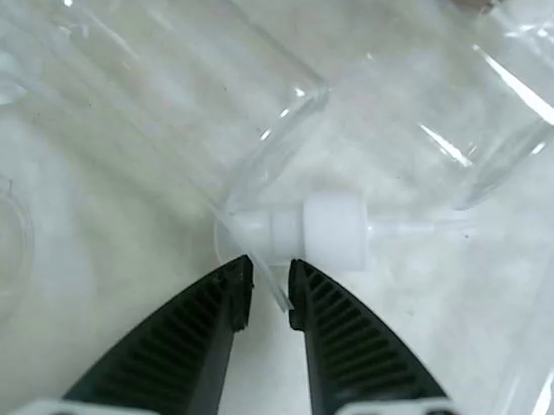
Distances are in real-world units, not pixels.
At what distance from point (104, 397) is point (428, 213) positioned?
11.2 centimetres

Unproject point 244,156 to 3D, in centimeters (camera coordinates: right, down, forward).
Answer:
(-1.1, -1.8, 15.6)

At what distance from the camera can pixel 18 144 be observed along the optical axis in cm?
16.0

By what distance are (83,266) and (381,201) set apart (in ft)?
0.338

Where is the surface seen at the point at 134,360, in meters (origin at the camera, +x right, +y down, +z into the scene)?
(-0.029, 0.031, 0.092)

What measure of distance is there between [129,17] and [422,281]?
13.3 centimetres

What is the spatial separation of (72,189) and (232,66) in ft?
0.228

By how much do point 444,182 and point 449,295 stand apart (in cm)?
3.8

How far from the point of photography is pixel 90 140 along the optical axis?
160 millimetres

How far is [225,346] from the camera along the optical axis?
0.118 meters

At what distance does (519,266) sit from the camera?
5.85 inches

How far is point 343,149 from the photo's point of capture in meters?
0.156

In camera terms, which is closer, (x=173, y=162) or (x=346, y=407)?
(x=346, y=407)

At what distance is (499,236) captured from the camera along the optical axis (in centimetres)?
15.0

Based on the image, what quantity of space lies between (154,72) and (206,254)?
0.066 meters

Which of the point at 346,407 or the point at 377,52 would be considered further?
the point at 377,52

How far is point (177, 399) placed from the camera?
84mm

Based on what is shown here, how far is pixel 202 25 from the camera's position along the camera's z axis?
159 millimetres

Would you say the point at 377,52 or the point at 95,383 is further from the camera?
the point at 377,52

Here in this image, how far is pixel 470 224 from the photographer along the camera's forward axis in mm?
151

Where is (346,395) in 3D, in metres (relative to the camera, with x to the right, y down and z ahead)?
(0.013, 0.035, 0.084)
